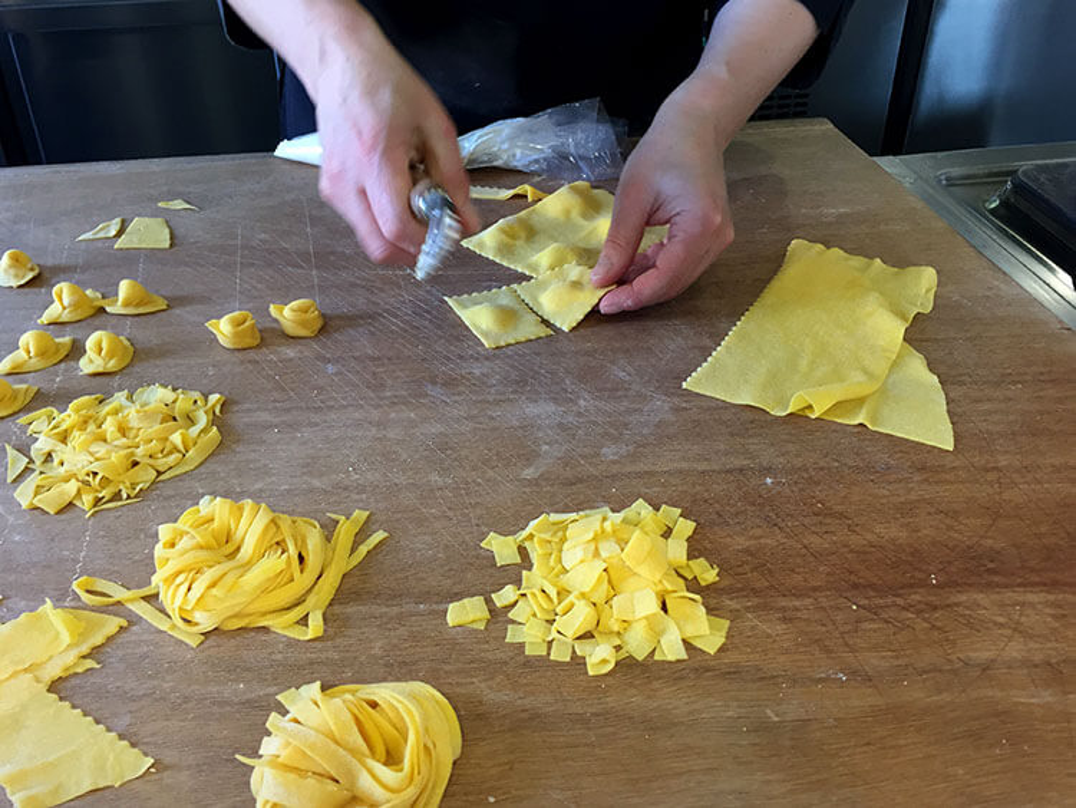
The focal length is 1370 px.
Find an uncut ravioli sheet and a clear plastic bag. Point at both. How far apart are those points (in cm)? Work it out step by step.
Uncut ravioli sheet: at (834, 346), depth: about 105.9 cm
Clear plastic bag: at (551, 142), depth: about 130.8 cm
Offset across the image: about 29.7 cm
Depth offset = 130.8 - 105.9 = 24.9 cm
Total distance = sqrt(offset across the image^2 + depth offset^2) = sqrt(29.7^2 + 24.9^2) = 38.8 cm
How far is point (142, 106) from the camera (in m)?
1.77
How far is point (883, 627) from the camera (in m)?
0.86
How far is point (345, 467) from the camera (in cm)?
96.7
